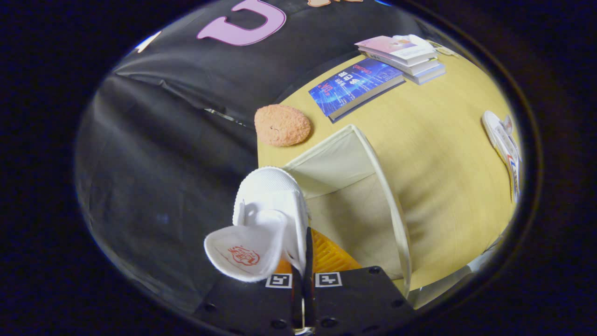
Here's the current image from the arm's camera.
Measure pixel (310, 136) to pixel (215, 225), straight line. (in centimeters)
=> Pixel (310, 136) and pixel (215, 225) are 49.5cm apart.
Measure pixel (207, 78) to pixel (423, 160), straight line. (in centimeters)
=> Pixel (207, 78) and pixel (423, 160) are 82.6cm apart.
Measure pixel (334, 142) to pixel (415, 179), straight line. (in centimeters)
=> Pixel (334, 142) and pixel (415, 179) are 19.2cm apart.
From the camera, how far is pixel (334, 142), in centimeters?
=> Measured from the camera, pixel (334, 142) is 16.7cm away.
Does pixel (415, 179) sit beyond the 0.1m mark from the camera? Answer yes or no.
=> yes
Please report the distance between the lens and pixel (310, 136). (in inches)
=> The distance between the lens and pixel (310, 136) is 16.4in.
